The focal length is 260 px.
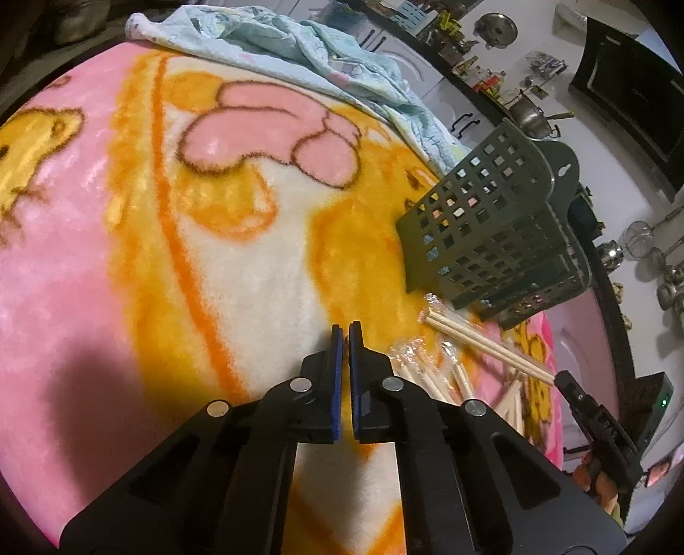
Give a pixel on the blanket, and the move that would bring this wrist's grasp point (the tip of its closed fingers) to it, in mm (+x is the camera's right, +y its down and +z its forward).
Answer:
(128, 265), offset (-86, -37, -49)

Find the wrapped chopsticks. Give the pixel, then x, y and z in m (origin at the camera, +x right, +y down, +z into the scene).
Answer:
[432,376], at (0.057, 0.066, 0.149)

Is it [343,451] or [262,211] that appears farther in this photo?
[262,211]

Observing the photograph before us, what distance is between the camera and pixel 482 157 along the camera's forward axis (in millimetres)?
146

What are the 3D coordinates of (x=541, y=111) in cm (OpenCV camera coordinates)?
(93.1, -74.8, 78.4)

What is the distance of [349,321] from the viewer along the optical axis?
0.135 meters

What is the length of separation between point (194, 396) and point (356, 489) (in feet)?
0.273

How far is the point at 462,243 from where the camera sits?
0.145m

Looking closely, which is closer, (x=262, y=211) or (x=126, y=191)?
(x=126, y=191)

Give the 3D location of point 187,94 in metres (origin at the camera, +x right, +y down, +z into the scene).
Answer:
(-0.114, -0.132, 0.137)

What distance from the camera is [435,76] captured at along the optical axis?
3.333ft

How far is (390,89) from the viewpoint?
287 millimetres

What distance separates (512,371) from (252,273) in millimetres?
267

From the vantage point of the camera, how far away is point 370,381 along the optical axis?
8.3 centimetres

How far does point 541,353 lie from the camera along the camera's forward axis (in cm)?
31.7

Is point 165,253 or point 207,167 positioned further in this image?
point 207,167

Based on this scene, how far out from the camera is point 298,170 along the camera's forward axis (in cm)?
16.6

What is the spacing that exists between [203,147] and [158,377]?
125 millimetres

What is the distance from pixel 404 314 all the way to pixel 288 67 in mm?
289
